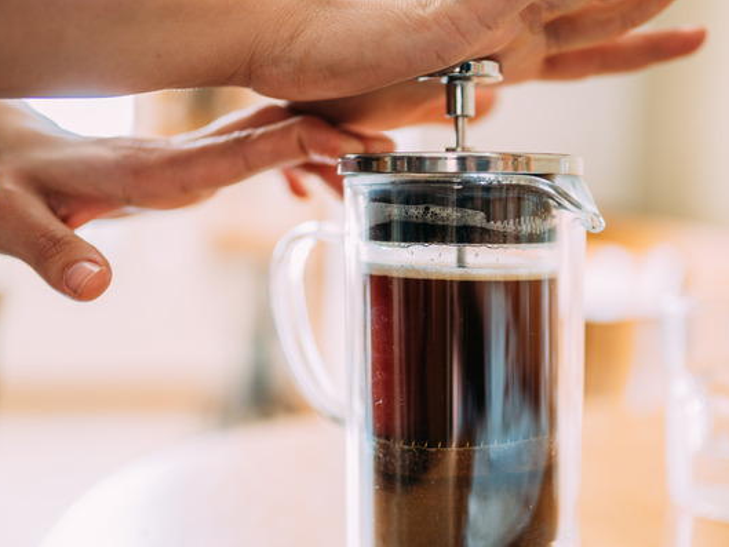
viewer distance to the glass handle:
660 millimetres.
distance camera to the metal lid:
538 millimetres.
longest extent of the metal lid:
98 millimetres.
